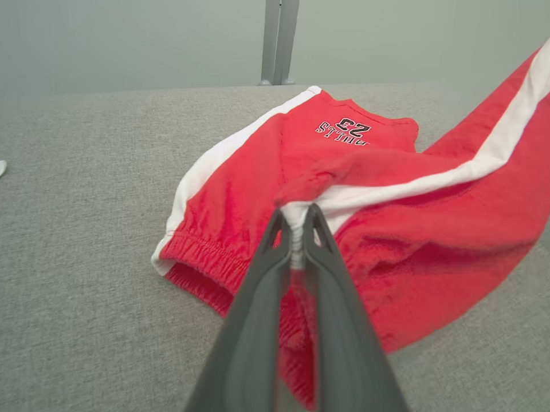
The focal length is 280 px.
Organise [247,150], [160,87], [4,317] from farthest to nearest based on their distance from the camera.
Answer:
1. [160,87]
2. [247,150]
3. [4,317]

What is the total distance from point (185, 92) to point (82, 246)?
24.5 cm

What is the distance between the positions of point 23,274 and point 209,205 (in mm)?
118

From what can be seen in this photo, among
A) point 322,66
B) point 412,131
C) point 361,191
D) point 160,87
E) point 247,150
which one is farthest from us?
point 322,66

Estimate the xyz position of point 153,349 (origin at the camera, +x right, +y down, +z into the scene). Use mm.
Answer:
(-65, 78, 154)

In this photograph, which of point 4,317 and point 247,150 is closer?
point 4,317

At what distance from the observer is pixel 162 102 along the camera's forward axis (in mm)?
330

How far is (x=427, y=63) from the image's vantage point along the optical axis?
81.5cm

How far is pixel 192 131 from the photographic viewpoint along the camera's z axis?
28.6cm

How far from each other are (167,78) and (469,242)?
655mm

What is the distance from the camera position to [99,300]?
0.544ft

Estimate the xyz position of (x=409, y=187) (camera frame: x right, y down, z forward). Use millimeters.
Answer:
(68, -9, 138)

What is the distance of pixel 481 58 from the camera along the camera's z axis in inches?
34.04

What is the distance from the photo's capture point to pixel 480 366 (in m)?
0.171

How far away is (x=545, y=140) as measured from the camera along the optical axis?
0.535 ft

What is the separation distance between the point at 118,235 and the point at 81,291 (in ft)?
0.135

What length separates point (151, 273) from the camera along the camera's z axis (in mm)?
180

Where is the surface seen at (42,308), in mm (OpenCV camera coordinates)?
(-131, 58, 159)

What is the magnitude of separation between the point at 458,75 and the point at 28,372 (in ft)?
3.840

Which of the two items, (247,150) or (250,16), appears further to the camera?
(250,16)

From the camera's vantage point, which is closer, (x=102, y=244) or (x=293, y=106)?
(x=102, y=244)

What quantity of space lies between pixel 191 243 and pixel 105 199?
92 millimetres

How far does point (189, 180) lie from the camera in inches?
8.20
